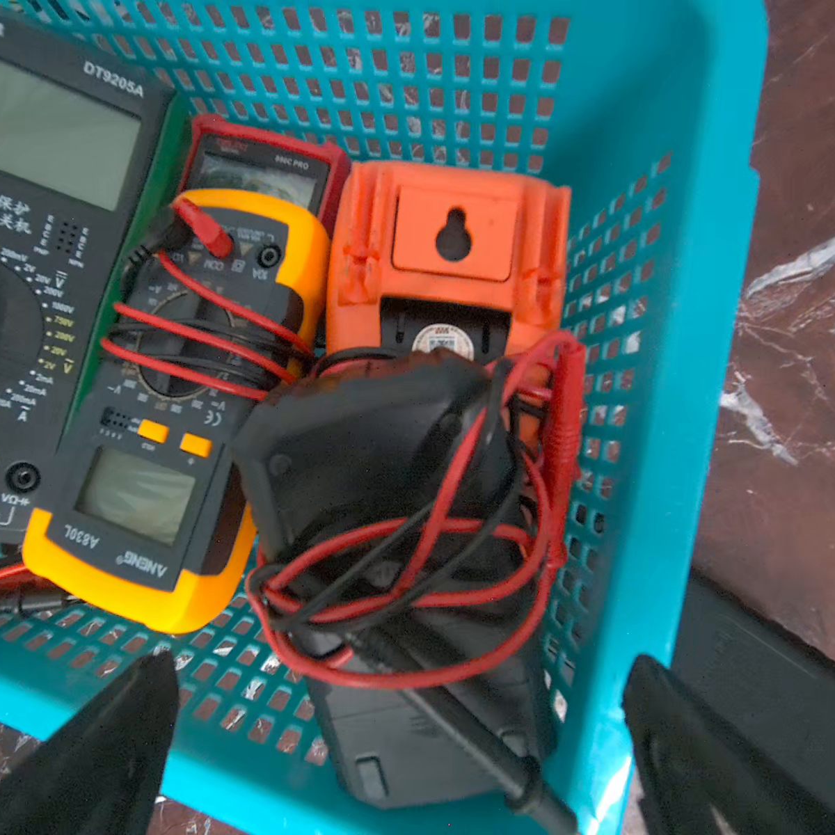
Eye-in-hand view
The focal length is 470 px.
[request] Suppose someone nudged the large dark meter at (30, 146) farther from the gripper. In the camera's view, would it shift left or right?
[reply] Left.
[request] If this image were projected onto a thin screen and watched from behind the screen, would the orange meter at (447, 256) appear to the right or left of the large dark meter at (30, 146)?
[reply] Left.
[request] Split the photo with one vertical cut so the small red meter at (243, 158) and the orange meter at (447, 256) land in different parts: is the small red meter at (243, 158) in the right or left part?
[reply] Left.
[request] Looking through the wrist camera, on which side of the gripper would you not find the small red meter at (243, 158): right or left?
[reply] Right.
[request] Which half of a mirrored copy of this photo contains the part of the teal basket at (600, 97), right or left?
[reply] Left.
